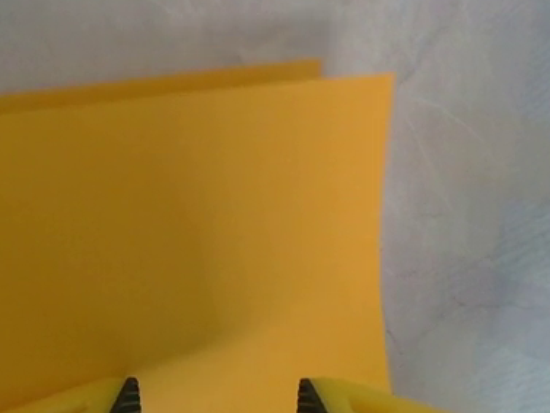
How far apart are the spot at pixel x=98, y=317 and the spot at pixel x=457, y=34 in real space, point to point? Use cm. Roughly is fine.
It comes to 12 cm.
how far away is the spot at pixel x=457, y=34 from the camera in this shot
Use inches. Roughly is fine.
It's roughly 6 in from the lens.
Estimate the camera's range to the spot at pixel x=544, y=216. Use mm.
255 mm.
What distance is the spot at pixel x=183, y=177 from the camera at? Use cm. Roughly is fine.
Depth: 10 cm.
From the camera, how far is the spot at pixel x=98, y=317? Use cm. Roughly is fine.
10 cm.
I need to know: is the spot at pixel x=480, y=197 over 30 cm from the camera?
No.
